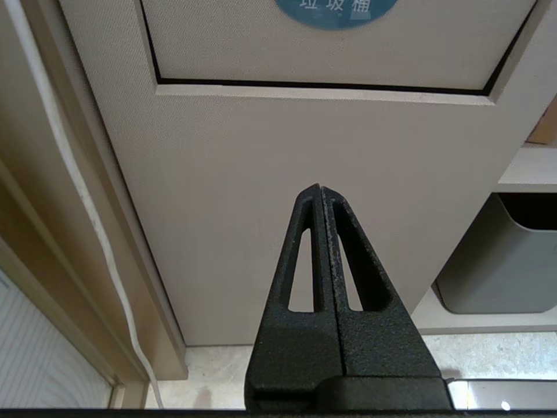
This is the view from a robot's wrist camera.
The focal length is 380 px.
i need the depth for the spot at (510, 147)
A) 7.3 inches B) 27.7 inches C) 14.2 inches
C
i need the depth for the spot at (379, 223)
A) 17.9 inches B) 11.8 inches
A
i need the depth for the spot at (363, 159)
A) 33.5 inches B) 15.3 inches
B
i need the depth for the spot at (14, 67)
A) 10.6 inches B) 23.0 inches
A
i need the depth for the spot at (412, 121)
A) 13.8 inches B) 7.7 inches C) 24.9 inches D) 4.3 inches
A
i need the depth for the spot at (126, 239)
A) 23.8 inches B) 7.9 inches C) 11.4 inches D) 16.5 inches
D
